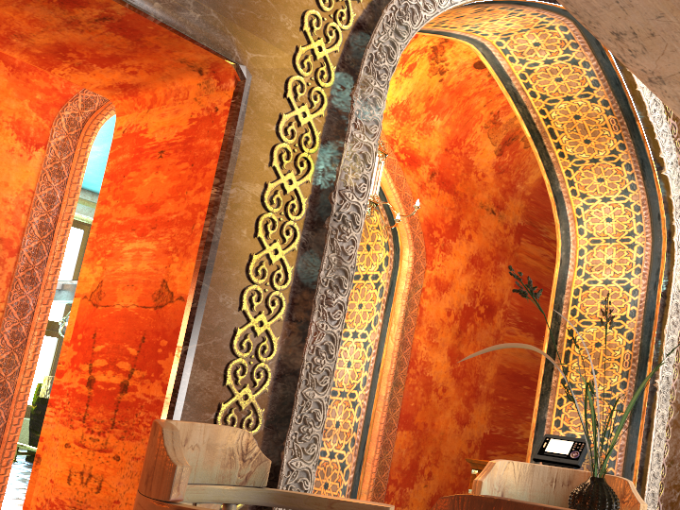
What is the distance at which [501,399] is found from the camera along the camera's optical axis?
10241 millimetres

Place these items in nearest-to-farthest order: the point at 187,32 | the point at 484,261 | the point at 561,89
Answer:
the point at 187,32, the point at 561,89, the point at 484,261

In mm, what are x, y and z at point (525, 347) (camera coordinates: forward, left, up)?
(1754, -414, -205)

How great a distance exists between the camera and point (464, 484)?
31.8 ft

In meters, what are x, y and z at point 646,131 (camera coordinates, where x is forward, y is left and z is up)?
(6.45, -2.51, 1.04)

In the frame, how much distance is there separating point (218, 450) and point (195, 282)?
1.47 metres

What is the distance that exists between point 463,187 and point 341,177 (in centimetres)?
588

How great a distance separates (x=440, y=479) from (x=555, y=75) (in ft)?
16.7

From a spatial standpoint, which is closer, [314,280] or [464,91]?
[314,280]

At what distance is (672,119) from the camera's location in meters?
6.79

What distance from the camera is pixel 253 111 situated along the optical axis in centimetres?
389

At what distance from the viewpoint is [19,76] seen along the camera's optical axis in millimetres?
6502

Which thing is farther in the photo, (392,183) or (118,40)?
(392,183)

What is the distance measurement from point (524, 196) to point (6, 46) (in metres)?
7.45

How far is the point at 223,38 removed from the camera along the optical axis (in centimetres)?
379

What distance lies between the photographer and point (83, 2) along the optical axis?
3.57m

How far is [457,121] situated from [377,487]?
424cm

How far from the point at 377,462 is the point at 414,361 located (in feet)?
4.03

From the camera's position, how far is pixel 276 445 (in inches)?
154

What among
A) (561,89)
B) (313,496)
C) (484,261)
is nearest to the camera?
(313,496)

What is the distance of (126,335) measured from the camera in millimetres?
3999

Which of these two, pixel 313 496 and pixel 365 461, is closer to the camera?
pixel 313 496

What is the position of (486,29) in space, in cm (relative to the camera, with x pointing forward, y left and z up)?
(626, -110, 174)
